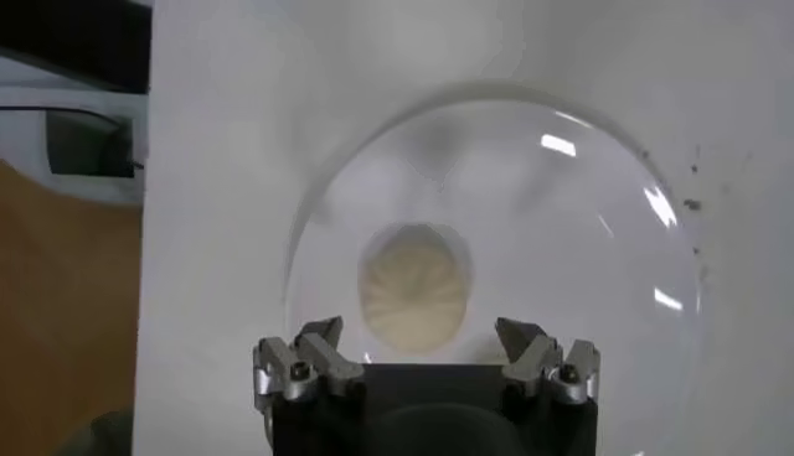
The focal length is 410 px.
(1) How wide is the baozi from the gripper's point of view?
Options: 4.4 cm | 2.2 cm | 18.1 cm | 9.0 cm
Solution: 9.0 cm
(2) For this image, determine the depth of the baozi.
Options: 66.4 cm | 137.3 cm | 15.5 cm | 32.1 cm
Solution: 32.1 cm
